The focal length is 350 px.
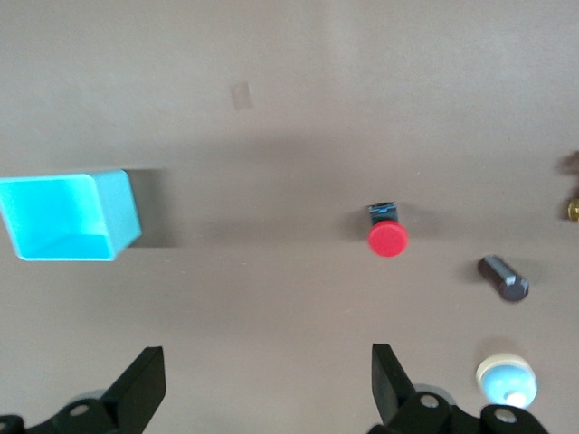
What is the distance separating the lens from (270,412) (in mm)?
556

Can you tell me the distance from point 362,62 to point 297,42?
72mm

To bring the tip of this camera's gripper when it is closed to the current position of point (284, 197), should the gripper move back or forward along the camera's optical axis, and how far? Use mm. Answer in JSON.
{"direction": "forward", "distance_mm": 267}

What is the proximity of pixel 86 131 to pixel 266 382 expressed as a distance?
1.445 ft

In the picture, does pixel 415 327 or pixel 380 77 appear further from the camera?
pixel 415 327

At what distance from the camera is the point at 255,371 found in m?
0.53

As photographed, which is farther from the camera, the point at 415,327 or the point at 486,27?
the point at 415,327

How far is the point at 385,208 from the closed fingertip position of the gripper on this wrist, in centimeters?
26.4

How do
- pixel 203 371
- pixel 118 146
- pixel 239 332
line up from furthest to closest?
pixel 203 371 → pixel 239 332 → pixel 118 146

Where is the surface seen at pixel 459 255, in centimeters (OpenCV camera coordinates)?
(19.7, 4.1, 41.2)

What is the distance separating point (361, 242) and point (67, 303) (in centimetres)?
48.4

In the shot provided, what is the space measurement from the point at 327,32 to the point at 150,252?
1.206 feet

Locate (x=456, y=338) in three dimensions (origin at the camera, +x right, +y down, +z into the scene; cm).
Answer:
(21.1, 15.2, 44.8)

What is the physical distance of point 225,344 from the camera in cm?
52.8

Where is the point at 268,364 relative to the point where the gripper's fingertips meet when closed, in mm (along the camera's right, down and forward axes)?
(-26, 154, 360)

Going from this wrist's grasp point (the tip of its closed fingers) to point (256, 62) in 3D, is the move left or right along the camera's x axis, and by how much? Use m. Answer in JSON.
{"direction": "left", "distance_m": 0.029}

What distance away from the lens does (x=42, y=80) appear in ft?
1.46

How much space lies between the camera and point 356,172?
404mm

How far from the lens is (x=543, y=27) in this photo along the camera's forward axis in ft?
1.07

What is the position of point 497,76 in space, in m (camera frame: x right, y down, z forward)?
(0.203, -0.143, 0.345)

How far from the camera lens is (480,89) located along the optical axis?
0.35m

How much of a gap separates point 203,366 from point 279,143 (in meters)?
0.37

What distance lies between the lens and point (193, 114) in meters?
0.42

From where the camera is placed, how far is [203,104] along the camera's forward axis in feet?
1.36

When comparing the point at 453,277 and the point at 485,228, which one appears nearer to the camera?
the point at 485,228

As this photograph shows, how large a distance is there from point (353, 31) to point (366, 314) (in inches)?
13.26

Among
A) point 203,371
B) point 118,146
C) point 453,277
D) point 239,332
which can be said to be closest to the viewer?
point 453,277
